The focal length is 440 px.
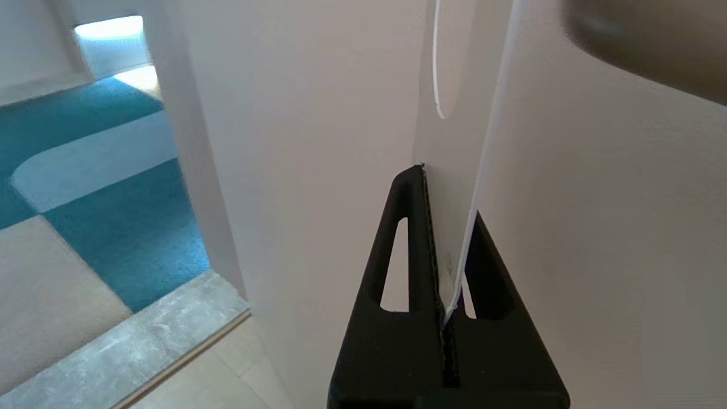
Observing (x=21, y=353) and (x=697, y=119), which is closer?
(x=697, y=119)

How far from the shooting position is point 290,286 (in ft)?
2.333

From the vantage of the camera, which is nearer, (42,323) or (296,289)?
(296,289)

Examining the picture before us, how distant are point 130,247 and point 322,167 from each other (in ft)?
4.242

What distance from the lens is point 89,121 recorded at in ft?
7.270

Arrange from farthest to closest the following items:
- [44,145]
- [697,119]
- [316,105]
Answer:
[44,145] → [316,105] → [697,119]

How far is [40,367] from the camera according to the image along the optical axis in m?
1.138

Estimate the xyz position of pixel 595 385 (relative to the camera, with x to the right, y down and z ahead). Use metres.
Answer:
(0.124, 0.097, 0.225)

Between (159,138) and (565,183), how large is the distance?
214.9cm

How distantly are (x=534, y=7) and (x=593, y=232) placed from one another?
10.3 cm

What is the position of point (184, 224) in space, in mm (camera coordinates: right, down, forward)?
(-630, 69, 1578)

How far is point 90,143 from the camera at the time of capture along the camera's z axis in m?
2.035

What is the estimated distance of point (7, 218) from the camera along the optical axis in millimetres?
1616

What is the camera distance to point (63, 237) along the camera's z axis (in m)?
1.531

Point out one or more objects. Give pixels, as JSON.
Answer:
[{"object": "door handle", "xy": [680, 40]}, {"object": "sign", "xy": [457, 128]}]

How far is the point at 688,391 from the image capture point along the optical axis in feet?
0.593

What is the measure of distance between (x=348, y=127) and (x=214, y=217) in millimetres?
827

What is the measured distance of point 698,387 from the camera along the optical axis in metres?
0.176
